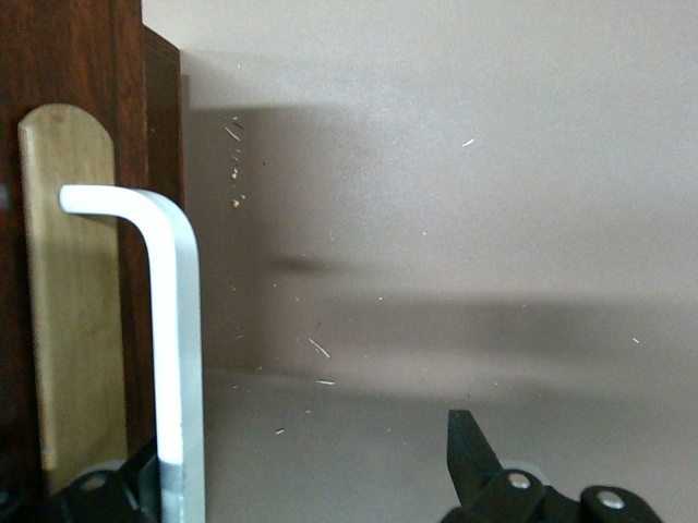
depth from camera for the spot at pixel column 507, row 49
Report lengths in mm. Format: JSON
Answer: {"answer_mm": 224}
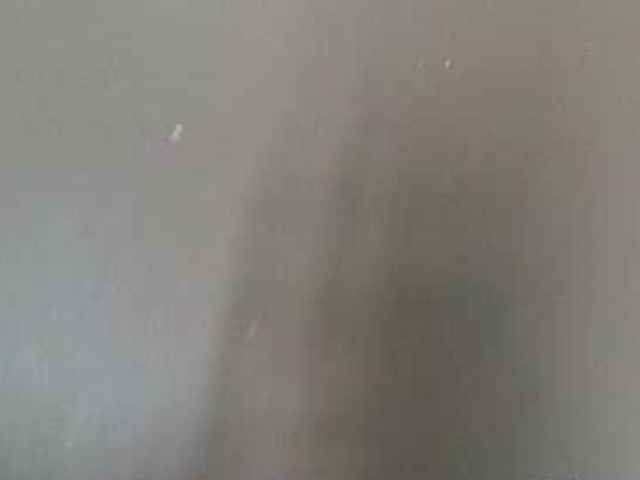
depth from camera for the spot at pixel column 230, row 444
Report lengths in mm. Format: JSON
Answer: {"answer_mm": 333}
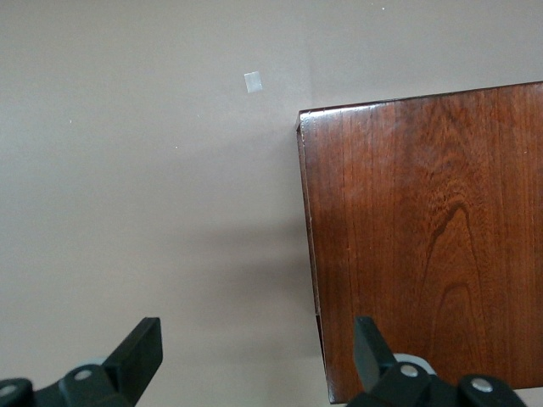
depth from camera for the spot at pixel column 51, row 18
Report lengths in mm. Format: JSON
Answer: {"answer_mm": 523}
